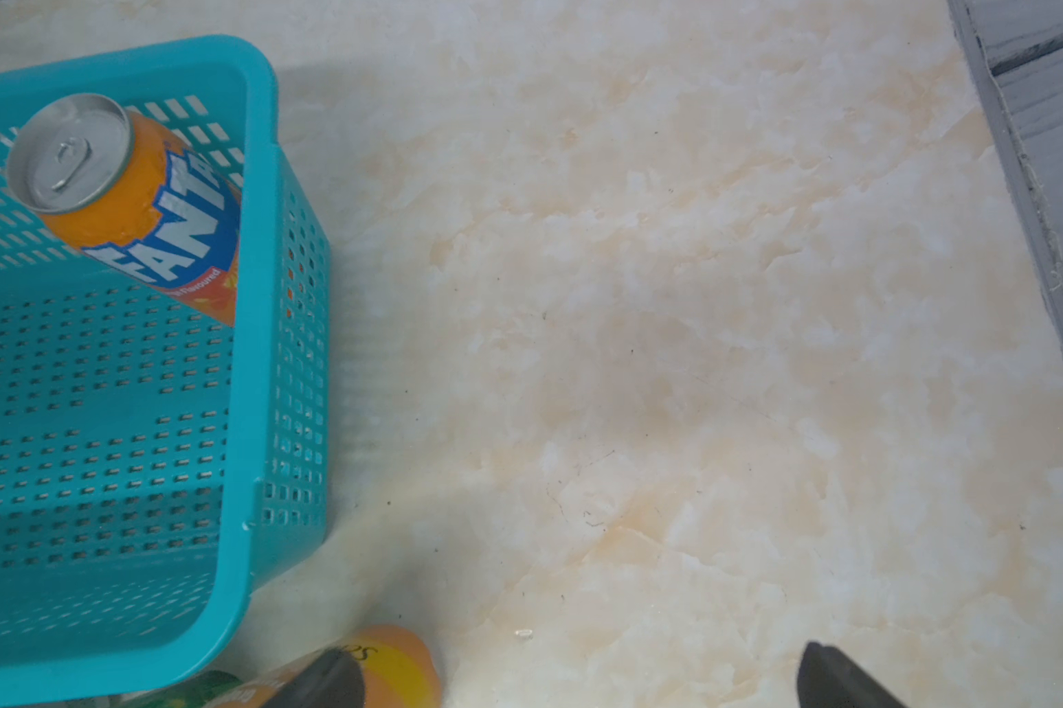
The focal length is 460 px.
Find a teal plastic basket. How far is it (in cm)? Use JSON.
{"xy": [130, 428], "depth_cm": 29.1}
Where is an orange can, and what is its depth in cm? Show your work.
Pixel: (107, 176)
Endpoints: (107, 264), (173, 135)
Size in pixels = √((173 - 107)² + (264 - 135)²) = 145 px
Real size ≈ 6.1 cm
Distance from the camera = focal length · real size / size in pixels = 460 · 6.1 / 145 = 19.4 cm
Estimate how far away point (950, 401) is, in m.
0.254
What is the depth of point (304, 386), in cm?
23.8
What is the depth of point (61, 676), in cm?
16.3
